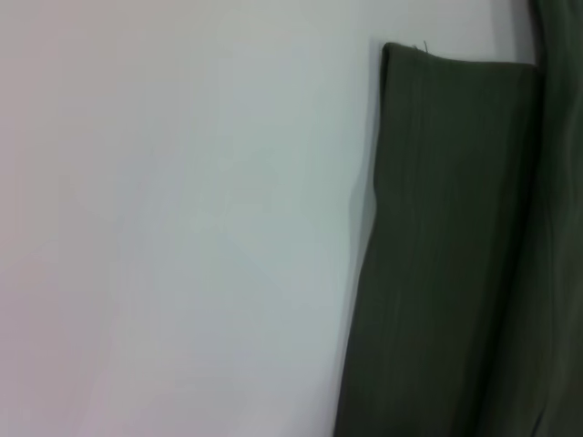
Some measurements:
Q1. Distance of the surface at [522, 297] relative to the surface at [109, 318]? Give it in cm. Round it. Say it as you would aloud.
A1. sixteen centimetres

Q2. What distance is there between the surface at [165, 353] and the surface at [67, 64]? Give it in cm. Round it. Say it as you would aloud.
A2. ten centimetres

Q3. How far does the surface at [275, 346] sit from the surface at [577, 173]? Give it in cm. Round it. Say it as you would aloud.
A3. fifteen centimetres

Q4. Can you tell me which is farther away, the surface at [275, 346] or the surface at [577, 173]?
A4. the surface at [577, 173]

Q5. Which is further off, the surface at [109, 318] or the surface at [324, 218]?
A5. the surface at [324, 218]

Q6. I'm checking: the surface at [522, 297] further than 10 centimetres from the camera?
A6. yes

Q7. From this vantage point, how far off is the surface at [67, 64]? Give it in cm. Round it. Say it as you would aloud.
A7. eighteen centimetres

